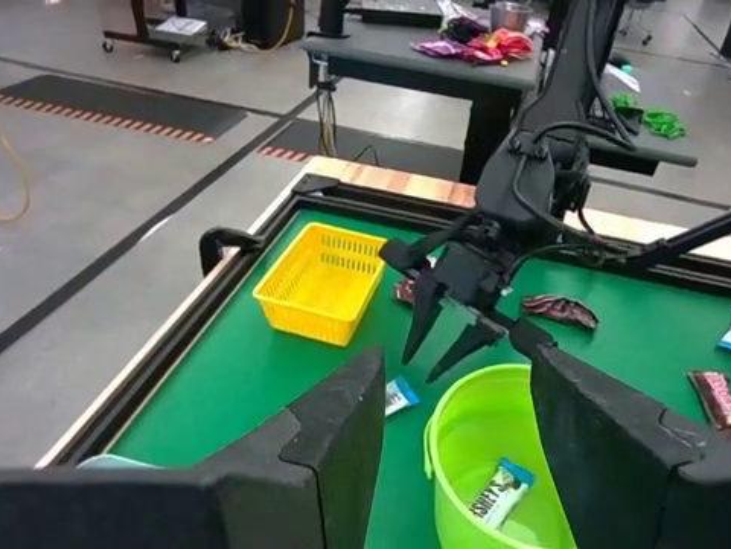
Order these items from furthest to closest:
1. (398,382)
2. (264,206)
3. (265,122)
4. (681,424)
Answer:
(265,122) → (264,206) → (398,382) → (681,424)

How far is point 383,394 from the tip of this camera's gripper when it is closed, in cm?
2.2

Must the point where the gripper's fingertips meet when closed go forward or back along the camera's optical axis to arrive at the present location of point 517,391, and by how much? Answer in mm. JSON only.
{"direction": "forward", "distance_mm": 284}

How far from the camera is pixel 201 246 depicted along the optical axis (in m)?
0.661

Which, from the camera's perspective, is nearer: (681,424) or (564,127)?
(681,424)

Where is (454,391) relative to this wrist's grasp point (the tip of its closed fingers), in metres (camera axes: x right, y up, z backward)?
(0.046, -0.067, -0.255)

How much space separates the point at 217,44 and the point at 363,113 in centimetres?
176.6

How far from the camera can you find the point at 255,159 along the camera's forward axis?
2.746 metres

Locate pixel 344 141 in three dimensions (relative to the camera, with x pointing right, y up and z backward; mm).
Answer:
(-114, 784, -2942)

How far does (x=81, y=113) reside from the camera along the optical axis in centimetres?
309.7

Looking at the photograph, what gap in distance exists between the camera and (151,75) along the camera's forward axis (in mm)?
3635

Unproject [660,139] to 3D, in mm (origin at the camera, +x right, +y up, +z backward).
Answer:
(579, 266, -914)

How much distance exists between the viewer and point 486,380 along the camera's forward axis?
0.381 metres

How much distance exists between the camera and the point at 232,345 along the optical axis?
1.789 ft

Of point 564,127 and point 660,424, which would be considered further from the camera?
point 564,127

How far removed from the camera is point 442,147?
9.658 feet

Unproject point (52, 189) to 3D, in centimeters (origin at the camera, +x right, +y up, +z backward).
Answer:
(-143.6, 38.9, -242.0)

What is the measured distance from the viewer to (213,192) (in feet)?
8.054

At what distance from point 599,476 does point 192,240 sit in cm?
222.5

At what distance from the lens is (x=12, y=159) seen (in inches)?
100.36

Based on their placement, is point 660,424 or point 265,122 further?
point 265,122

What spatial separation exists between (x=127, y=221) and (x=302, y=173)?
167.2 centimetres

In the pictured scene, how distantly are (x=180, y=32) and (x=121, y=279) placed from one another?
2.881m

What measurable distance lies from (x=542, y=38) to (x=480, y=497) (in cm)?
101.4

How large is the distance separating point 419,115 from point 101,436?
3151 millimetres

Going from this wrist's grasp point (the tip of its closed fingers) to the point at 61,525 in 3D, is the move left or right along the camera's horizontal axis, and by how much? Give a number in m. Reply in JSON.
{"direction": "left", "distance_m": 0.044}

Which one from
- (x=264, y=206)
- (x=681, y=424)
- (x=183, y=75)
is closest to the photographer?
(x=681, y=424)
